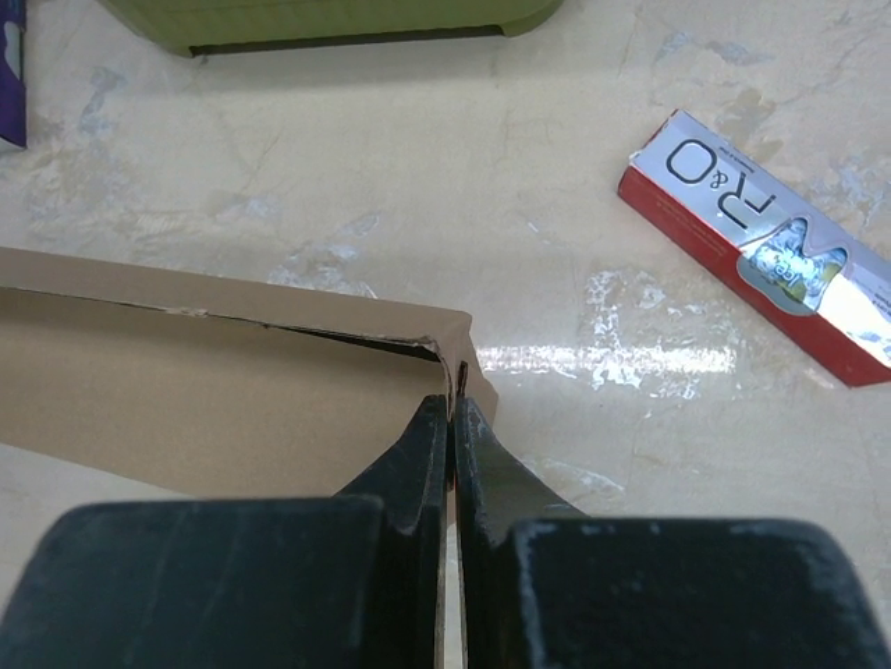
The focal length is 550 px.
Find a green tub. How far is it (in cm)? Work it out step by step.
Position in the image: (184, 27)
Edges: (131, 27), (532, 27)
Size in the image = 532 - 131 = 401 px
Actual size ≈ 27.8 cm
Depth = focal length × actual size / size in the image = 550 × 27.8 / 401 = 38.1 cm
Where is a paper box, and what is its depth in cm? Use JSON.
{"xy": [790, 261], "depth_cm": 29.8}
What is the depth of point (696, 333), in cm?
33.7
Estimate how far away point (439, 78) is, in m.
0.384
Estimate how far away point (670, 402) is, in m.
0.333
